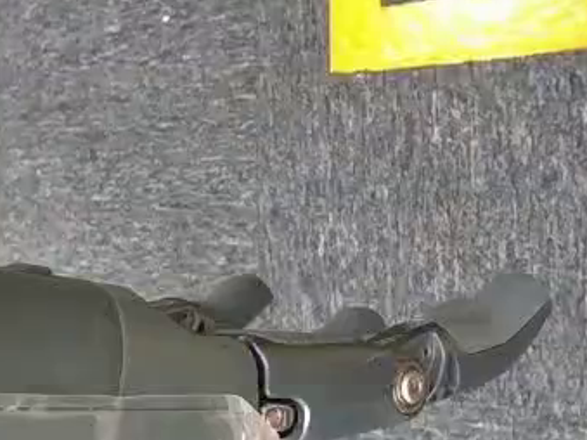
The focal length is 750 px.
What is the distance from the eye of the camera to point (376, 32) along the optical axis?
2.464 feet

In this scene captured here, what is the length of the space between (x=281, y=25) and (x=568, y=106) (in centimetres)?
33.9

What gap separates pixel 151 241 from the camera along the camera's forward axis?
3.196 feet

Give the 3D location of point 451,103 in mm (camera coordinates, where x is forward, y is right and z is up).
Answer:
(701, 150, 110)

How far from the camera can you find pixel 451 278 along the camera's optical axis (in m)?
0.707

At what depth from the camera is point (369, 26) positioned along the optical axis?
2.483ft

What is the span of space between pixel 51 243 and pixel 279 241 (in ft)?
1.417

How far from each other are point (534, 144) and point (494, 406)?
24.4 cm

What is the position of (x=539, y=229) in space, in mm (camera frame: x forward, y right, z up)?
(651, 218, -8)

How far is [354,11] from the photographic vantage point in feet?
2.522

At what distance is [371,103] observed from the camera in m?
0.757

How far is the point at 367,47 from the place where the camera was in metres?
0.758

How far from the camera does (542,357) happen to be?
65.3 cm

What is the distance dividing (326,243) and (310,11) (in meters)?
0.249

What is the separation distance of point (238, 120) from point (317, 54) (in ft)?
0.430

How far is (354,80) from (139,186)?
35.2 centimetres

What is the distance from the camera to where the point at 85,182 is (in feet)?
3.458

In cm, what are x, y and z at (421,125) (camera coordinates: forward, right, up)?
(72.1, 12.5, 9.1)
